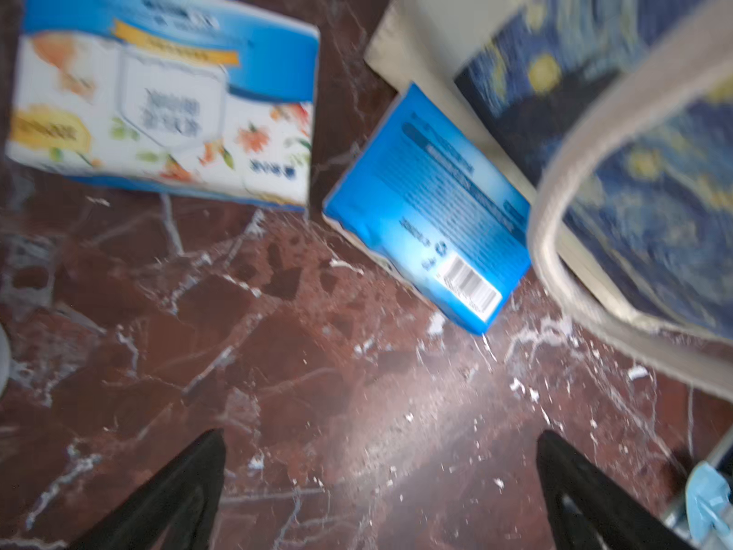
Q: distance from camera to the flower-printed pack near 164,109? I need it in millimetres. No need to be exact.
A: 154 mm or so.
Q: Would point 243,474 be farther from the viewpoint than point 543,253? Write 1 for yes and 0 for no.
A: 1
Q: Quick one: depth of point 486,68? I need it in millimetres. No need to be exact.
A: Point 486,68 sits about 153 mm away.
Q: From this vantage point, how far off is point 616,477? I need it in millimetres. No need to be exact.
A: About 313 mm.
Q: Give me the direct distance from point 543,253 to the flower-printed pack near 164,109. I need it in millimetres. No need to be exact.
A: Roughly 189 mm in a straight line.
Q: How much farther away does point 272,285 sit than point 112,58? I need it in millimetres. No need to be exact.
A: It's 88 mm deeper.
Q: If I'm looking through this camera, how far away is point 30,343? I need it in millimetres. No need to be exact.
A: About 208 mm.
